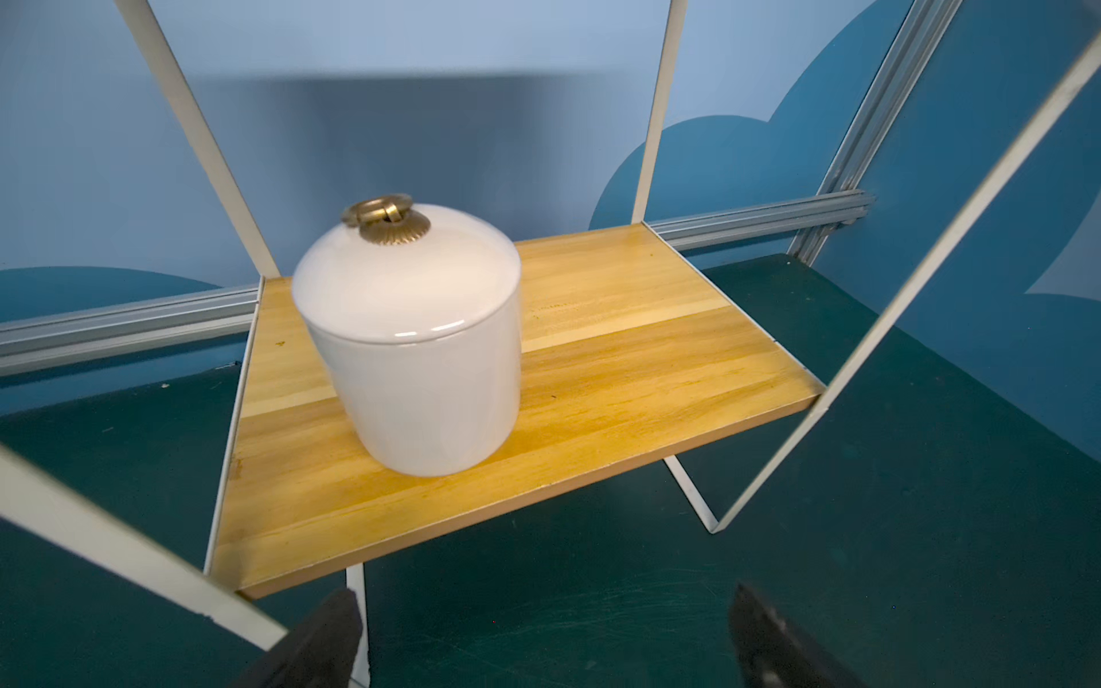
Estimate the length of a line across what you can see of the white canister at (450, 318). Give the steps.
Actual size ≈ 6.8 cm
Opposite edges: (329, 376), (520, 286)
Size in pixels = √((520 − 329)² + (376 − 286)²) = 211 px
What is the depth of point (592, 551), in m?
0.30
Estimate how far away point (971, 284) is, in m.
0.48
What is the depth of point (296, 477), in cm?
16.3
